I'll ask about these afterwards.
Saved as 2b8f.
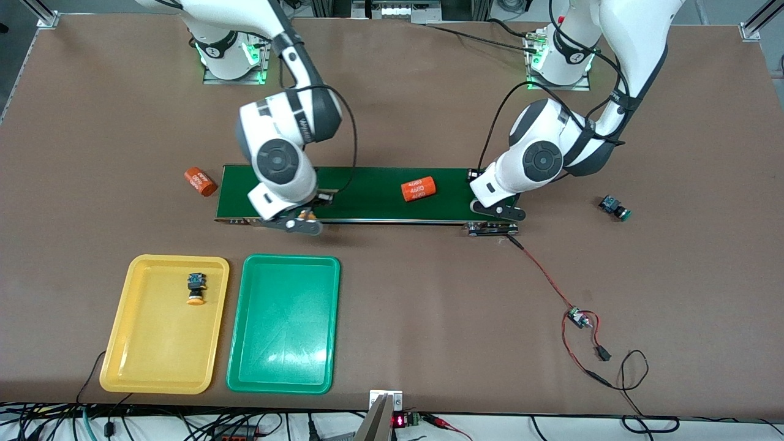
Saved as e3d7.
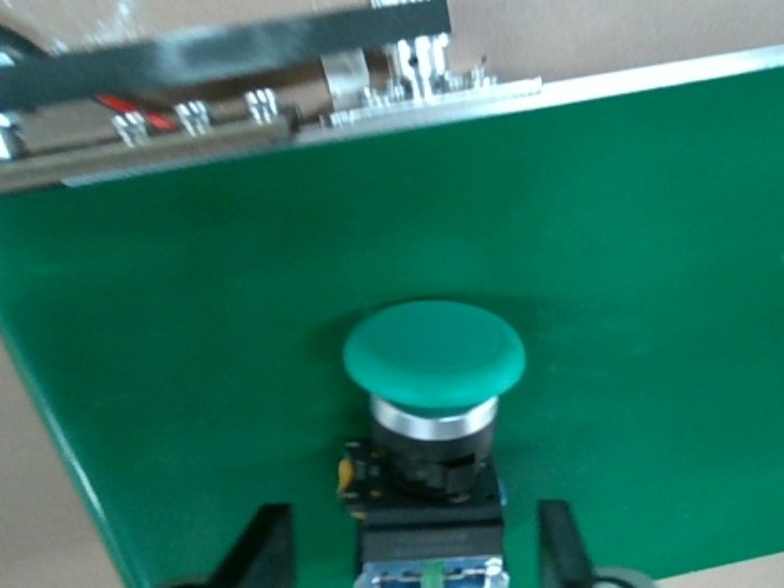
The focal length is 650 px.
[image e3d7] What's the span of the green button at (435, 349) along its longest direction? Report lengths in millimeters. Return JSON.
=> {"estimate_mm": 41}
